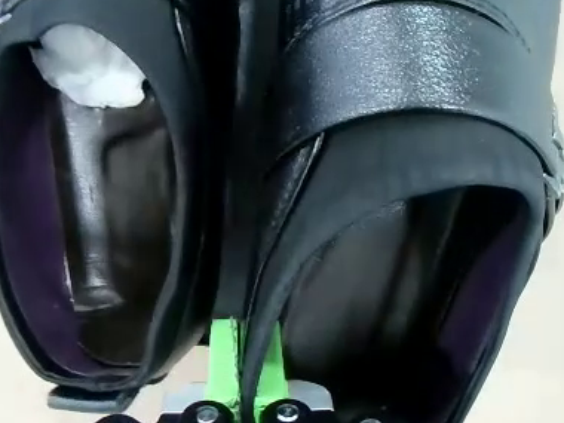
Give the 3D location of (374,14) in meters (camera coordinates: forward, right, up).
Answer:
(0.098, 0.018, 0.038)

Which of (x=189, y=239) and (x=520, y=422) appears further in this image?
(x=520, y=422)

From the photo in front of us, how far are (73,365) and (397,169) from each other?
5.04 inches

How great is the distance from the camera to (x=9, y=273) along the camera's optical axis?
15.3 cm

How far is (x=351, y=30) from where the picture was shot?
0.099 meters

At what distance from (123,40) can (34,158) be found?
0.252 ft

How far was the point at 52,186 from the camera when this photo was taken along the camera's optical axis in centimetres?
18.1

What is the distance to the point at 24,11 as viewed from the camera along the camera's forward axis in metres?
0.114

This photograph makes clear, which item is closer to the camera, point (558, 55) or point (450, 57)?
point (450, 57)

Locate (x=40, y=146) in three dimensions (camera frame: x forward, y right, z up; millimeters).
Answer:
(174, -84, 23)

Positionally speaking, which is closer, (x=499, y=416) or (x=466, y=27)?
(x=466, y=27)

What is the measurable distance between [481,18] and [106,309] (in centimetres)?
15.8

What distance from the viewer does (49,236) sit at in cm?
17.8

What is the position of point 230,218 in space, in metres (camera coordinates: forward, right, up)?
(0.152, -0.014, -0.002)

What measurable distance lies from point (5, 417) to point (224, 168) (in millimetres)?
256

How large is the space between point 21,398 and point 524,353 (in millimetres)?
309

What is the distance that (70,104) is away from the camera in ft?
0.592

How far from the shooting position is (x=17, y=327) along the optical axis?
0.148 m

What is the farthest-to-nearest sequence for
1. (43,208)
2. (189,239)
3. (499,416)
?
(499,416) → (43,208) → (189,239)

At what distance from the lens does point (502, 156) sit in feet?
0.301

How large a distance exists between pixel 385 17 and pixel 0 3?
10.6 cm

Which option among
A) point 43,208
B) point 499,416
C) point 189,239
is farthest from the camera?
point 499,416

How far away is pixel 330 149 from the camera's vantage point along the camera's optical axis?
0.096 metres
